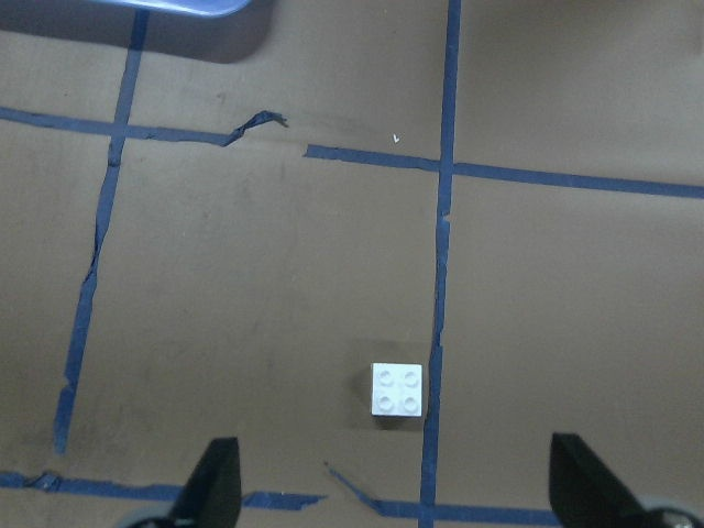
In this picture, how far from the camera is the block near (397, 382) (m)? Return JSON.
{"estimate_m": 0.326}
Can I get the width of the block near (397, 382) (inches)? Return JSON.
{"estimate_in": 1.2}
